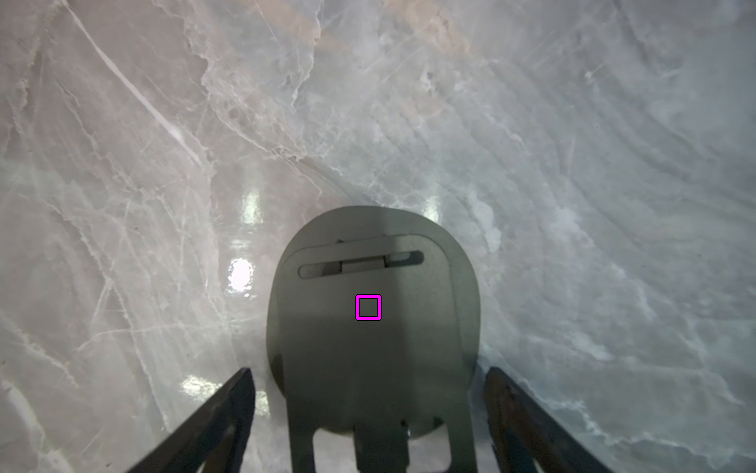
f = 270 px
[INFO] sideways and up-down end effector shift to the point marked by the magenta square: 0.1 centimeters to the left; 2.6 centimeters up
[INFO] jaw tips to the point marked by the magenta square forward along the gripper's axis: 0.7 centimeters
